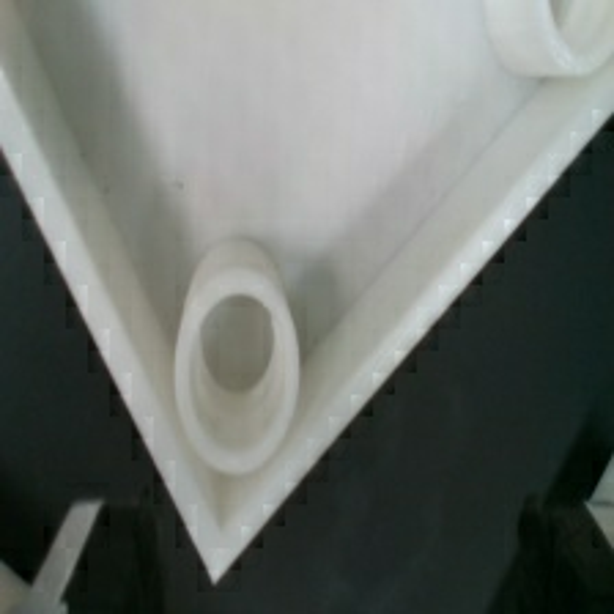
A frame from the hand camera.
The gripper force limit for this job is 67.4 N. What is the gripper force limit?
The gripper force limit is 67.4 N.
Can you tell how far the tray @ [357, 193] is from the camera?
144 mm
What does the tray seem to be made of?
It seems to be made of white plastic.
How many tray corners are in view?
One
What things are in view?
A white tray, white ring-shaped or tubular pieces, a dark surface and parts of a gripper at the lower edges.
